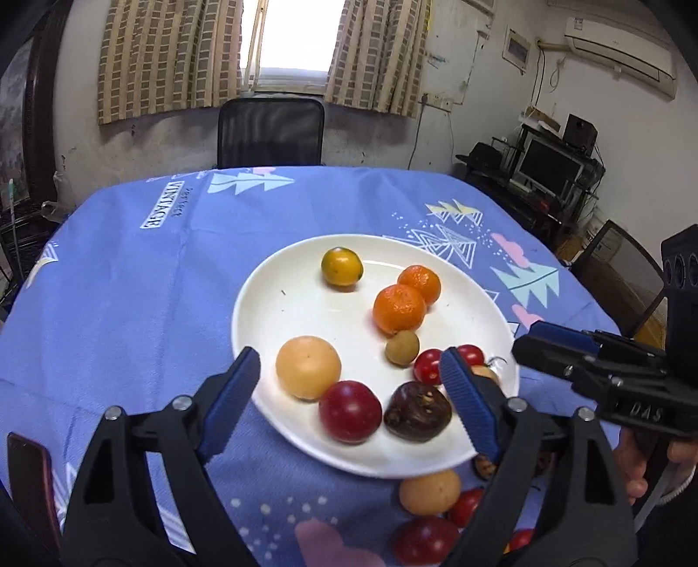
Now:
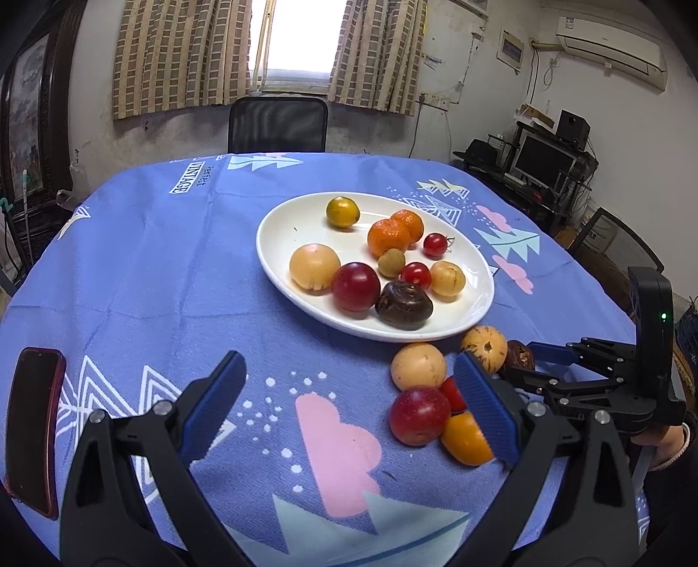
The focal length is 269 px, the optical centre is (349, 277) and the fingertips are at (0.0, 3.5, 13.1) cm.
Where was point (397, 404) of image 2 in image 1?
[407, 537]
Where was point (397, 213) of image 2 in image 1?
[409, 272]
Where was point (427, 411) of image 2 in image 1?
[440, 546]
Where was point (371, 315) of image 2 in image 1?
[377, 434]
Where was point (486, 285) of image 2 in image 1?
[511, 371]
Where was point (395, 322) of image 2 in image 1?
[406, 437]
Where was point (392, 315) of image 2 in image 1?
[404, 431]
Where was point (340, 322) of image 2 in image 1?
[336, 461]
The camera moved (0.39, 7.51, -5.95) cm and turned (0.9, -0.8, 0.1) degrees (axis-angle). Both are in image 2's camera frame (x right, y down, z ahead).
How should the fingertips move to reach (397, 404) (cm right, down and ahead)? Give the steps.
In image 1: (407, 537)
Lens distortion: too large to triangulate
Estimated depth: about 14.9 cm
Right of the camera: about 3.0 cm
Down from the camera: about 7.8 cm
From the fingertips = (right, down, depth) - fingertips = (3.0, 7.8, 14.9) - (0.0, 3.5, 13.1) = (3.0, 4.3, 1.8) cm
If I closed now, would that point be between the fingertips? no
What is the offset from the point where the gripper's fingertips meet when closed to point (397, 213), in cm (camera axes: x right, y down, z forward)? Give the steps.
In image 1: (409, 272)
Lens distortion: small
With the camera's turn undone = (409, 272) rotated by (-0.9, 0.8, -0.1) degrees = (413, 276)
Parallax in y = 276 - 213 = 63 px
Pixels from centre = 276 - 277 = -1 px
Depth = (focal length * move down - pixels from centre * move ahead) / parallax = (269 * 7.51 - (-1) * (-5.95)) / 63 = (2020.19 - 5.95) / 63 = 2014.24 / 63 = 32.0 cm
Right of the camera: about 5.9 cm
Down from the camera: about -7.7 cm
From the fingertips = (right, down, depth) - fingertips = (5.9, -7.7, 32.0) - (0.0, 3.5, 13.1) = (5.9, -11.2, 18.9) cm
If I closed now, would that point be between the fingertips? no
